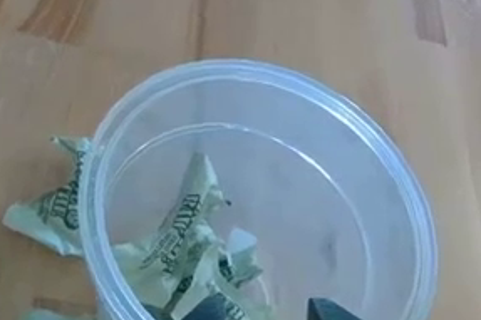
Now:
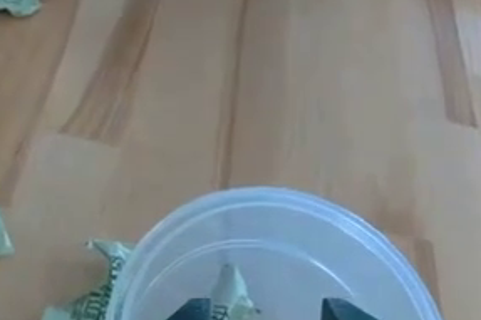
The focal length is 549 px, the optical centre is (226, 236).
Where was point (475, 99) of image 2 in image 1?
[445, 18]
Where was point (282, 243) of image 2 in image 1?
[258, 127]
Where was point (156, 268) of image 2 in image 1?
[129, 138]
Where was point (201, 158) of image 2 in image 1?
[170, 62]
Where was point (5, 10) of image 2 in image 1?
out of view
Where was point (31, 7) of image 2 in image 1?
out of view
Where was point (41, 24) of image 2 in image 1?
out of view
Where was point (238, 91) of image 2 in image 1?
out of view
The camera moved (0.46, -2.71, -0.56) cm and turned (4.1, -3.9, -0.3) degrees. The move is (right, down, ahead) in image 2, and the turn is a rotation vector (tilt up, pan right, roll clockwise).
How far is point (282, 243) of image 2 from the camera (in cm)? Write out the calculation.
In image 1: (258, 127)
Lens distortion: small
Corrected for the turn = (258, 127) rotated by (-4.1, 3.9, 0.3) degrees = (296, 167)
Disparity in y = 167 - 243 = -76 px
Pixels from centre = 167 - 236 = -69 px
Depth = (focal length × move down - pixels from centre × move ahead) / disparity = (549 × (-2.71) - (-69) × (-0.56)) / (-76) = (-1487.79 - 38.64) / (-76) = -1526.43 / (-76) = 20.1 cm
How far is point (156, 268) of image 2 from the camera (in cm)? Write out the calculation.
In image 1: (129, 138)
Lens distortion: small
Corrected for the turn = (129, 138) rotated by (-4.1, 3.9, 0.3) degrees = (168, 178)
Disparity in y = 178 - 268 = -90 px
Pixels from centre = 178 - 236 = -58 px
Depth = (focal length × move down - pixels from centre × move ahead) / disparity = (549 × (-2.71) - (-58) × (-0.56)) / (-90) = (-1487.79 - 32.48) / (-90) = -1520.27 / (-90) = 16.9 cm
